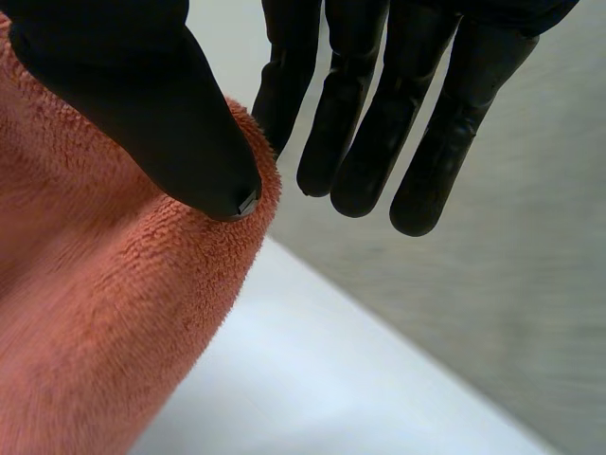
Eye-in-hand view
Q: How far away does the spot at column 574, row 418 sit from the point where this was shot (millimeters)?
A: 431
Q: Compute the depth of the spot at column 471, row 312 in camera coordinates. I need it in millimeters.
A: 526
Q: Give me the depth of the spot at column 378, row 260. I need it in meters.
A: 0.645
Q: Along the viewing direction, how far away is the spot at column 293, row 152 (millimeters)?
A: 832
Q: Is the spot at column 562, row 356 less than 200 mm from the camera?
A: No.
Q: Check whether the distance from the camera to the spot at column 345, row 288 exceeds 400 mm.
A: Yes.
